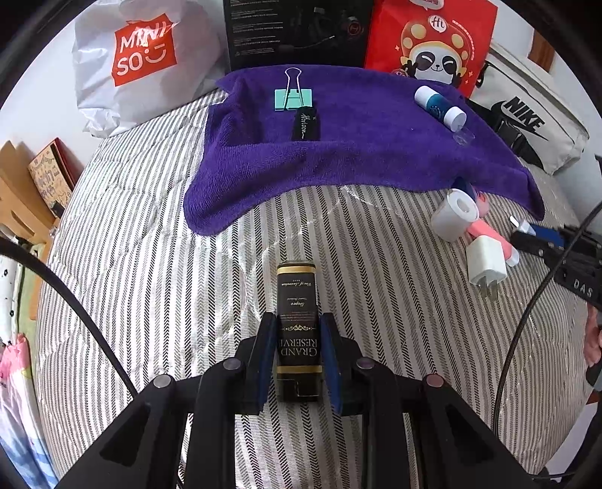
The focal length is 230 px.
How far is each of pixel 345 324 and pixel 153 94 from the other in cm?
33.8

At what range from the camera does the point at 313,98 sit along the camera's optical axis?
23.1 centimetres

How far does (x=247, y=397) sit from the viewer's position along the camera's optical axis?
0.064m

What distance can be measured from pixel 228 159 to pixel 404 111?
244 mm

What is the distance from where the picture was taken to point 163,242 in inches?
5.89

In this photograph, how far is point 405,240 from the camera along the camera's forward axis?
15.0 cm

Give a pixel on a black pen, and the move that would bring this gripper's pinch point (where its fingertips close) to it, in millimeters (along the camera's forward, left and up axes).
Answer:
[306, 125], offset (52, -8, 157)

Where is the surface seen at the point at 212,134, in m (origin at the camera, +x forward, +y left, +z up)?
(0.157, 0.069, 0.102)

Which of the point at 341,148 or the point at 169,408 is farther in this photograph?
the point at 341,148

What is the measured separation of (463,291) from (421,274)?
0.037m

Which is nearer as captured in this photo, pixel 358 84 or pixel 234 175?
pixel 234 175

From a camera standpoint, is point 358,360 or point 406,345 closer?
point 358,360

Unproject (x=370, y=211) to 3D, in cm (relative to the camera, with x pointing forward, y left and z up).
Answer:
(16.1, -5.4, 3.6)

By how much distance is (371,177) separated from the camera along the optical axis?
0.531ft

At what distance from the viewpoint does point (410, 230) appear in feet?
0.506

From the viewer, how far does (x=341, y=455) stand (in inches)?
3.58

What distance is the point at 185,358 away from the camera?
0.378 feet

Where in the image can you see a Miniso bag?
(139, 56)

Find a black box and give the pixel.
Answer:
(294, 29)

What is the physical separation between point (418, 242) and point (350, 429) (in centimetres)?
13.0
